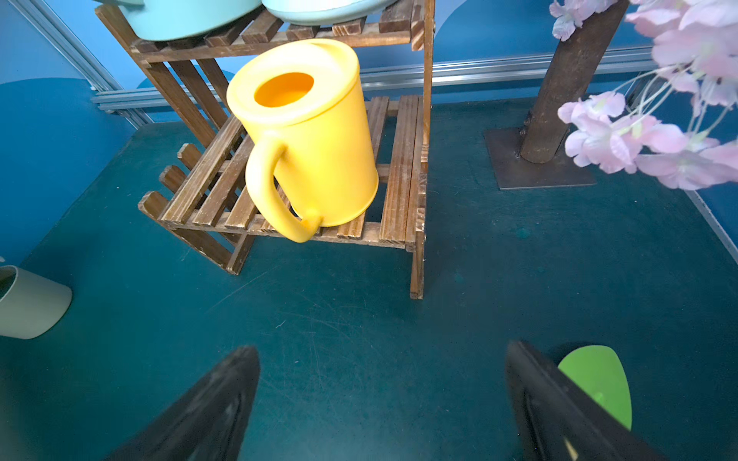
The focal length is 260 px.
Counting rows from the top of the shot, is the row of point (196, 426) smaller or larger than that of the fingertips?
The row number is larger for point (196, 426).
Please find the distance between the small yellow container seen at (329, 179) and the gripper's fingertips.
The gap between the jaw tips and the small yellow container is about 5.5 inches.
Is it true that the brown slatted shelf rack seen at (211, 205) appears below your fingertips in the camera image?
No.
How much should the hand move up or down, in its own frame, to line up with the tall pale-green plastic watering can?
The up/down offset of the tall pale-green plastic watering can from the tool axis, in the gripper frame, is 5.1 inches up.
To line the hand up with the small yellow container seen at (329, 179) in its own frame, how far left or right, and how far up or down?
To line the gripper up with the small yellow container seen at (329, 179) in its own frame, it should move 1.5 inches left and 0.9 inches up.
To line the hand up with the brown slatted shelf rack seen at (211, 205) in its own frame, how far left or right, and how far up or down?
The sideways and vertical offset from the gripper's axis to the brown slatted shelf rack seen at (211, 205) is 7.3 inches left and 1.2 inches down.
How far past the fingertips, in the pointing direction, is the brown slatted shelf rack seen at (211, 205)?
In the gripper's forward direction, the gap from the tips to the brown slatted shelf rack measures 8.1 inches.
